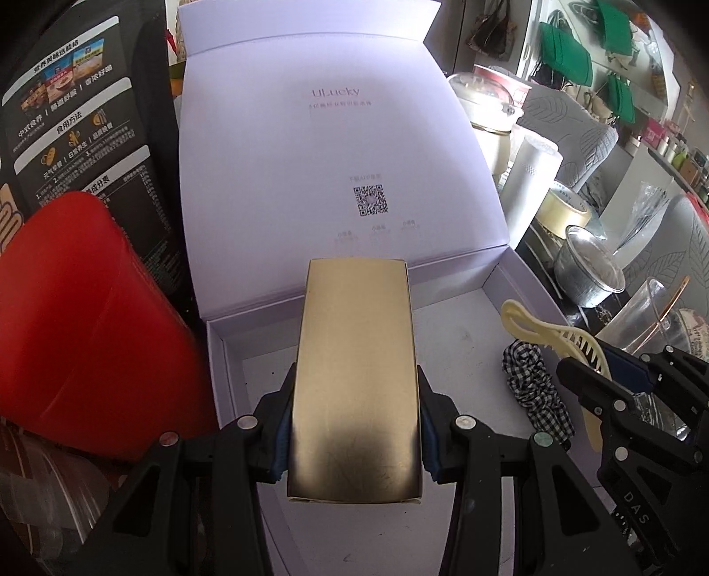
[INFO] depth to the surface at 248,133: 14 centimeters.
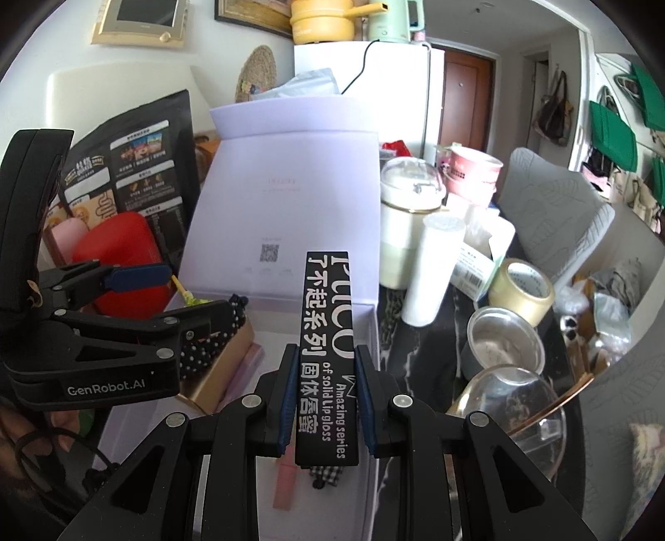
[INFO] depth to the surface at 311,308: 13 centimeters.
